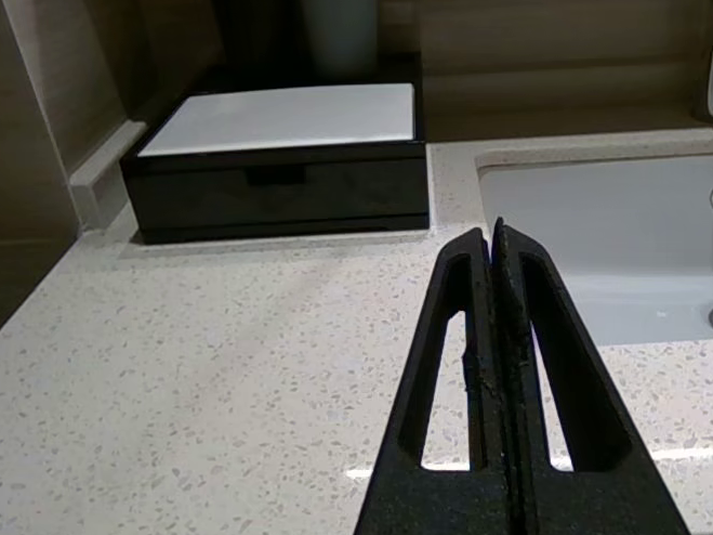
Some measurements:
Distance from camera to the spot at pixel <260, 533>: does it exceed 40 cm? True or false?
False

Distance from camera to the spot at pixel <313, 237>: does it exceed 30 cm? True or false?
True

Distance from camera to the spot at pixel <218, 247>: does it exceed 20 cm? True or false?
True

Distance from camera to the spot at pixel <292, 232>: does it exceed 20 cm? True or false?
True

Distance from camera to the spot at pixel <369, 417>: does it exceed 81 cm? True or false?
False

Distance from camera to the spot at pixel <343, 430>: does it exceed 10 cm? True or false?
True

Distance of the spot at pixel <218, 247> relative to the spot at pixel <369, 417> in centimetres? Just the number.
22.0

From the camera, how far is the spot at pixel <101, 31> in centimetres? Just the number.
62.1

